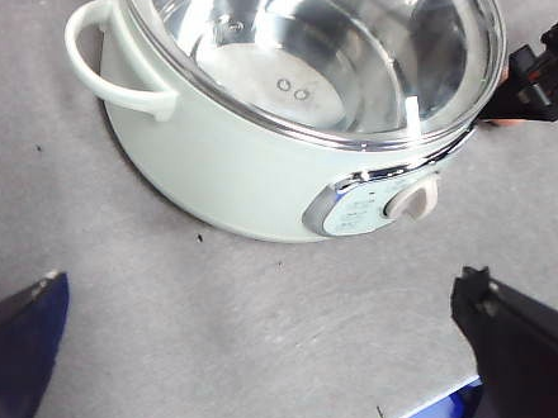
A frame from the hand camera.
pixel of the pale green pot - column 218, row 160
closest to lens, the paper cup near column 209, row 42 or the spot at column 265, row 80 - Not found
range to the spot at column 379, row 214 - 13.7 in
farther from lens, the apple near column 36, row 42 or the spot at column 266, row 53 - Can't see any apple
